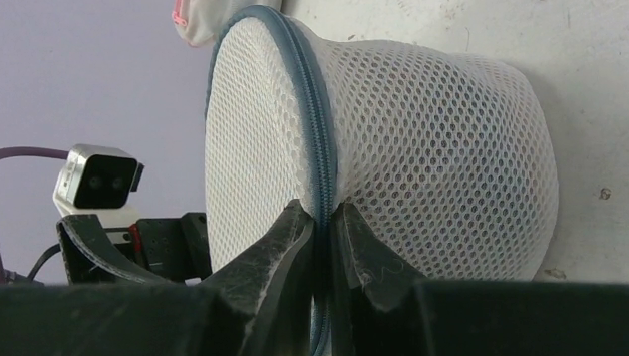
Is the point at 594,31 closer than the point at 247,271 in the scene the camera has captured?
No

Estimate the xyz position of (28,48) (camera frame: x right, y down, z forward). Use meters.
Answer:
(-0.444, -0.201, 0.678)

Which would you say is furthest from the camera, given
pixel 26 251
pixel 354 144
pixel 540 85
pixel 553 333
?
pixel 26 251

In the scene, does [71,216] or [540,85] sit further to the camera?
[71,216]

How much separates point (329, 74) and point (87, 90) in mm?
688

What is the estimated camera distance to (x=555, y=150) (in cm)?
20.7

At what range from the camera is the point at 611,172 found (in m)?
0.183

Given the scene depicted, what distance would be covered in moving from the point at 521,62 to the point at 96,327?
24.4 cm

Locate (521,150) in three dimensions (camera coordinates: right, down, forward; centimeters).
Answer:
(8.7, -1.1, 18.0)

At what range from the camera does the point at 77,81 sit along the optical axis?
705 millimetres

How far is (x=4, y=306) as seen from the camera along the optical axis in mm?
34

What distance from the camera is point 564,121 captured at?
204 mm

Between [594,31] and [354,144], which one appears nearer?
[354,144]

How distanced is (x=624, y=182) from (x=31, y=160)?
0.753m

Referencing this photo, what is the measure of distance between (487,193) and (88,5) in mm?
757

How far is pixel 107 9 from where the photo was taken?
2.373ft

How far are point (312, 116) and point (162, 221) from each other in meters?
0.248

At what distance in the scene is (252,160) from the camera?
0.677 ft

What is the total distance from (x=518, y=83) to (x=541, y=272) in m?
0.094

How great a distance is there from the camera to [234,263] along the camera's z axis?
0.091 metres

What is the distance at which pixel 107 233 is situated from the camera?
30.7cm

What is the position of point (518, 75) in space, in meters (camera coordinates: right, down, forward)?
(0.105, -0.053, 0.218)

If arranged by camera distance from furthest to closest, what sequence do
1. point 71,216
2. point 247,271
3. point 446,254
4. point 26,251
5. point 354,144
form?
point 26,251
point 71,216
point 446,254
point 354,144
point 247,271
